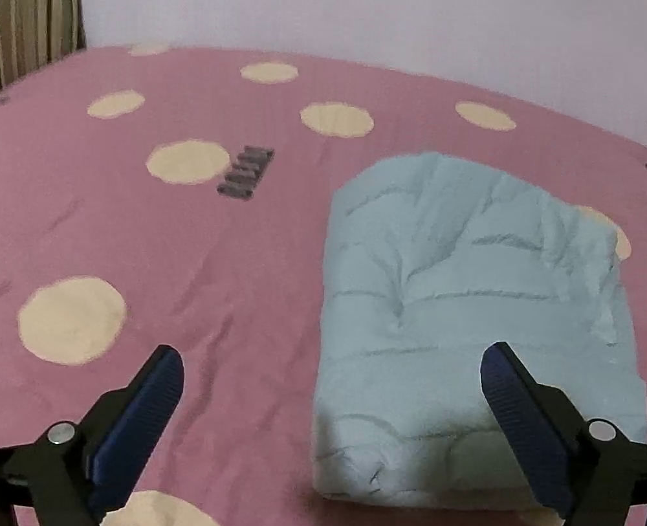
Determine whether the surface at (220, 164) is positioned at a distance of less than 210 millimeters from the camera.
1. Yes 2. No
2

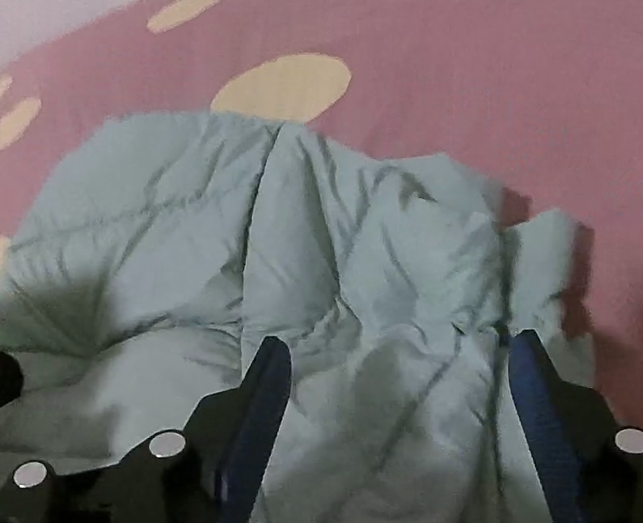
Determine whether the surface at (611, 322) is positioned at a distance of less than 320 millimeters from the camera.
1. No 2. Yes
2

